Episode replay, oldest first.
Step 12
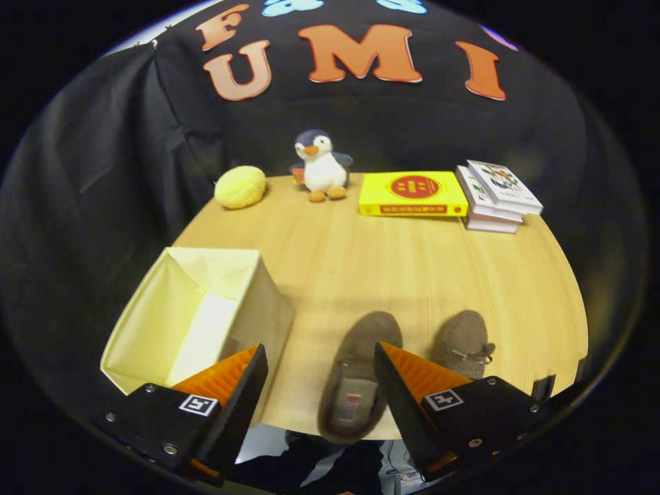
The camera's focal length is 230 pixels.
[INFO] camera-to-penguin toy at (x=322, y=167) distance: 0.57 metres
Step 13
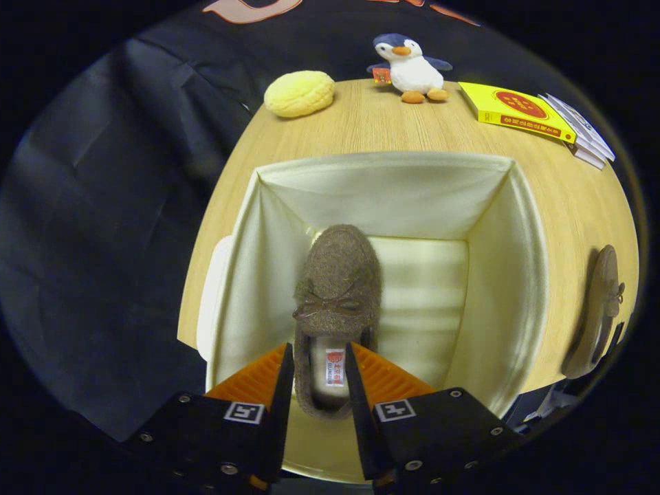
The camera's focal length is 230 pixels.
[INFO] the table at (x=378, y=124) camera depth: 0.38 metres
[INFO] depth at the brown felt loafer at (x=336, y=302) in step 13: 0.20 metres
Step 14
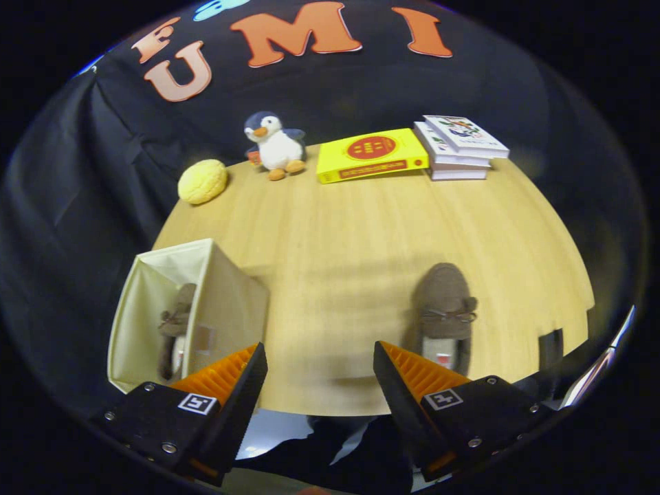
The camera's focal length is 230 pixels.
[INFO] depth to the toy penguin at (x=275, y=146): 0.54 metres
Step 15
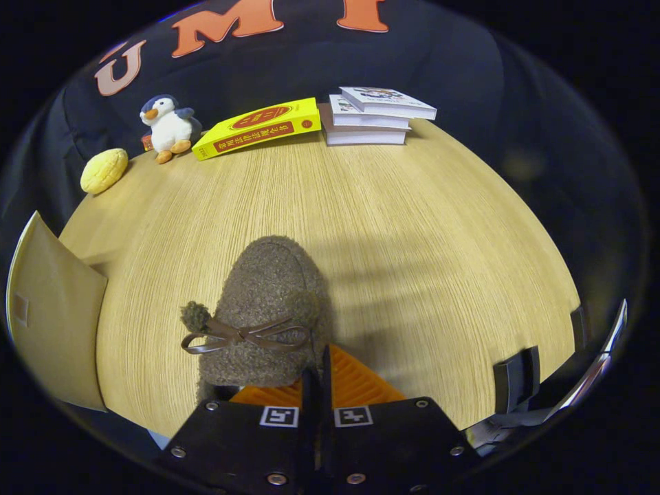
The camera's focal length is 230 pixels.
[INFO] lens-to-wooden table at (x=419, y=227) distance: 0.26 metres
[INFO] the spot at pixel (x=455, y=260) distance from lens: 0.23 metres
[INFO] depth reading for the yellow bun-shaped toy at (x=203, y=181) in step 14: 0.56 metres
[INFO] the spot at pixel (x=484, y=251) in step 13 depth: 0.18 metres
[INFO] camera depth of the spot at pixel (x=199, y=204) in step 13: 0.80 metres
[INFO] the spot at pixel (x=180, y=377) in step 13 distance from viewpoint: 0.52 metres
